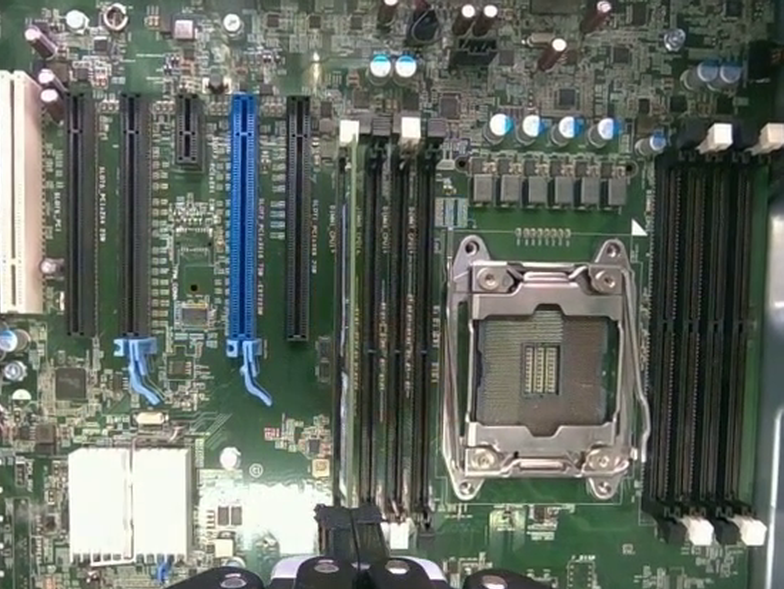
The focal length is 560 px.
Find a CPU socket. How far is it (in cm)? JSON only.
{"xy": [542, 360], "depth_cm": 22.2}
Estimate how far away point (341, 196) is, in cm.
21.9
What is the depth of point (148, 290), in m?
0.218
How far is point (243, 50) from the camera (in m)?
0.216
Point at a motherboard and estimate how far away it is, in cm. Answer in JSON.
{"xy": [418, 260], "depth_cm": 21.9}
